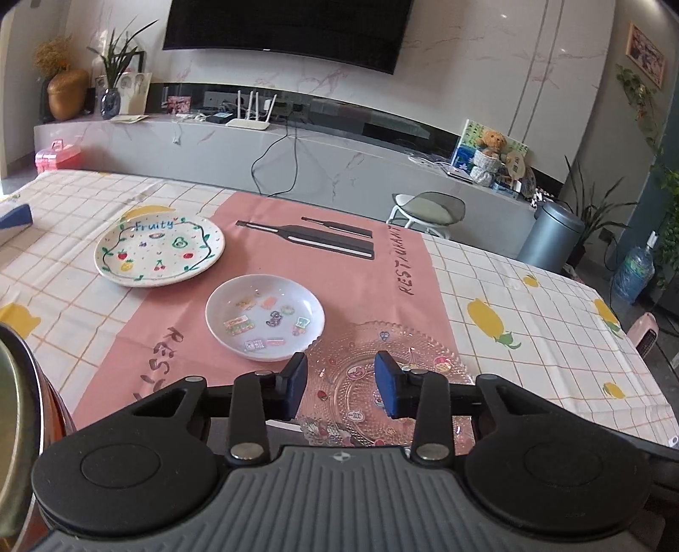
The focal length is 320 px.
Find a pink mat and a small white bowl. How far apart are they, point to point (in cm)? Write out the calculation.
Pink mat: at (339, 263), depth ≈ 35.1 cm
Small white bowl: at (265, 316), depth ≈ 25.9 cm
Gap across the image ≈ 7.9 cm
Depth gap = 35.1 − 25.9 = 9.2 cm
Straight-line distance = √(gap across the image² + depth gap²) = √(7.9² + 9.2²) = 12.1 cm
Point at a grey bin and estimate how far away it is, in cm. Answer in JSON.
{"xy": [551, 236], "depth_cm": 121.1}
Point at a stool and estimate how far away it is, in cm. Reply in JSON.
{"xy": [429, 209], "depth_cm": 111.6}
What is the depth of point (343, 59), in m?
1.161
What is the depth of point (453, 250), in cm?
45.6
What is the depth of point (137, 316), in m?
0.223
